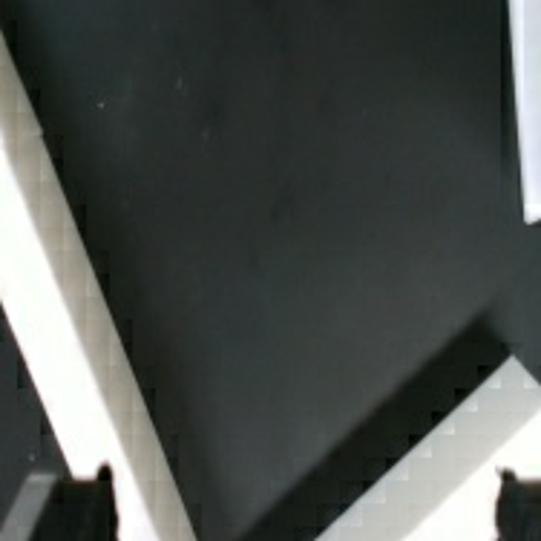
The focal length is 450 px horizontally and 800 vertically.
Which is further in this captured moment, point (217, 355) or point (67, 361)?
point (217, 355)

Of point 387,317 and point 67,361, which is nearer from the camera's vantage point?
point 67,361

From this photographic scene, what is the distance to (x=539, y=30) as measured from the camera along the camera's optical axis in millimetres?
189

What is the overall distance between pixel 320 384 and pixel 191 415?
2.35 inches

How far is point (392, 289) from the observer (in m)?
0.20

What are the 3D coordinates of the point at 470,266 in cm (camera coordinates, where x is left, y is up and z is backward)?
(-8.9, 0.1, -20.3)

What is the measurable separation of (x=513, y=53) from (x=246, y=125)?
4.50 inches

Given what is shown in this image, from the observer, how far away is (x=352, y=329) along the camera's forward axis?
8.06 inches

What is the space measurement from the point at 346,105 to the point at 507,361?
3.94 inches

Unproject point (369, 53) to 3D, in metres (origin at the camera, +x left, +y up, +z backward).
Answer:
(-0.042, 0.051, -0.190)

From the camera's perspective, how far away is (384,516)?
7.84 inches

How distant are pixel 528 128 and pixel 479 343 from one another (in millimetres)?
57

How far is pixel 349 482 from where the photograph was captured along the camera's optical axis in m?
0.21

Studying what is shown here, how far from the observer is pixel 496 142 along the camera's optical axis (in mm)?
196

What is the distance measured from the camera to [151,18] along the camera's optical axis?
0.608 feet

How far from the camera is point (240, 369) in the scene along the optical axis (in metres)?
0.20

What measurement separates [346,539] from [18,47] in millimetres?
182

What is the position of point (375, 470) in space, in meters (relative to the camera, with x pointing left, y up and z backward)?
(-0.049, -0.053, -0.214)

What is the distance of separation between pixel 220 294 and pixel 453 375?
4.28 inches

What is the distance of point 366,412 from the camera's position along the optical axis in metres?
0.21
